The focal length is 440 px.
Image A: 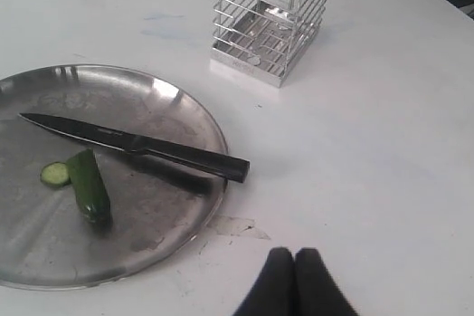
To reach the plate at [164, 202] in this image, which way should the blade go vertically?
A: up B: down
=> B
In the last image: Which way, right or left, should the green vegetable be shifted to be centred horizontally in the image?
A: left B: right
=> B
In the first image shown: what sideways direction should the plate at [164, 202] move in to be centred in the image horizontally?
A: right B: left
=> A
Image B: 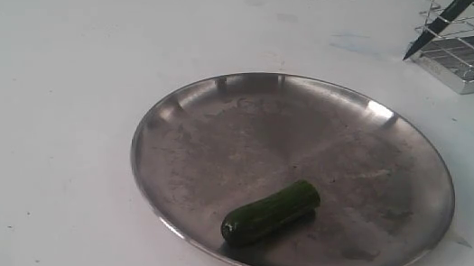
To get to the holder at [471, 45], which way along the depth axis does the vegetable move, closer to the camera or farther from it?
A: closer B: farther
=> B
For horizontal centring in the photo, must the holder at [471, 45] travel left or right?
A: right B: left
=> B
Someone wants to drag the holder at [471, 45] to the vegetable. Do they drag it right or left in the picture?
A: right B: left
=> B
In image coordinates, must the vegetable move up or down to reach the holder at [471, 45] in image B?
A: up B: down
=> A
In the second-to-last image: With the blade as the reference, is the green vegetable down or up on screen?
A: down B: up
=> A
